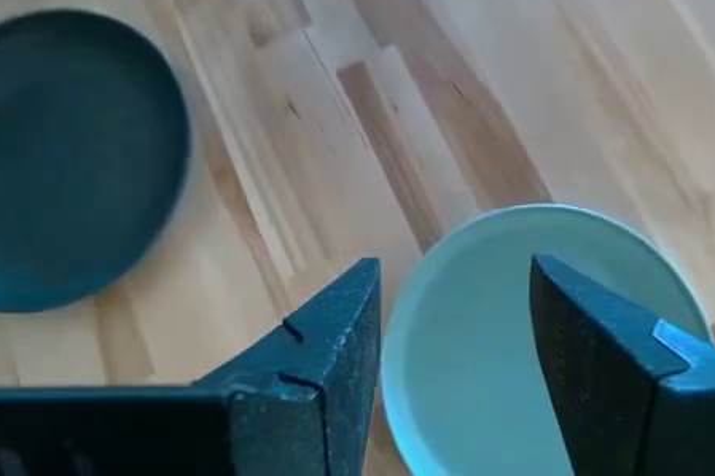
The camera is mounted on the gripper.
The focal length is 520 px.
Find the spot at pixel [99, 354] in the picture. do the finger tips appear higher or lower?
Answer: higher
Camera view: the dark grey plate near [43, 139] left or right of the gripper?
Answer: left
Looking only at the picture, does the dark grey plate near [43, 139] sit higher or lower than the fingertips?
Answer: higher
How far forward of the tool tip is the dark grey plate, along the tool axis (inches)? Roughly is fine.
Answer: 10
